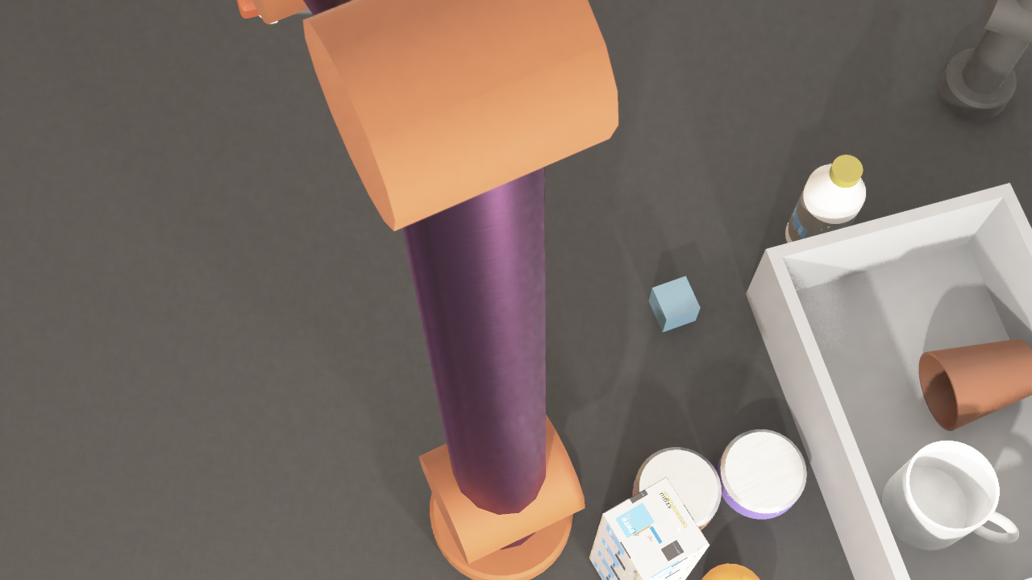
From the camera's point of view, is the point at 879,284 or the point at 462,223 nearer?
the point at 462,223

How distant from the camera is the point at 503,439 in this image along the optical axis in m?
1.01

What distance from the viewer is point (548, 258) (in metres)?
1.46

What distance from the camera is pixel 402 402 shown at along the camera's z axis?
4.603 feet

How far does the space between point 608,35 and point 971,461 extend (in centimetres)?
61.9

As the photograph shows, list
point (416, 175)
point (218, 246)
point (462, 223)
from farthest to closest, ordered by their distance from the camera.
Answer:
point (218, 246) → point (462, 223) → point (416, 175)

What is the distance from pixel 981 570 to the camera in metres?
1.34

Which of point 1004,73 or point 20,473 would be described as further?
point 1004,73

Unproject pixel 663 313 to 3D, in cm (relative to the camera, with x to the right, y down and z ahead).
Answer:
(15.1, 2.4, 140.4)

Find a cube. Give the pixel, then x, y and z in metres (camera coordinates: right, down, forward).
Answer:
(674,304), at (0.163, 0.015, 1.405)

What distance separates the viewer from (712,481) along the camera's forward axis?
4.393 feet

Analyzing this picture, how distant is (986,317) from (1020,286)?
0.07 meters

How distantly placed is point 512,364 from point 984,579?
68.9cm

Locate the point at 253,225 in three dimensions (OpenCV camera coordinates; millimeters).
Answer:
(-283, -69, 1475)

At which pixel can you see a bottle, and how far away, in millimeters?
[828, 200], 1353 millimeters

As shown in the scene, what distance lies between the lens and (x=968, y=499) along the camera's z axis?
1.36 metres

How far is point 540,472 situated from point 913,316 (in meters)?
0.51

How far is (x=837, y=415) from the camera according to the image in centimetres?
127.7

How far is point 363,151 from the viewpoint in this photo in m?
0.63
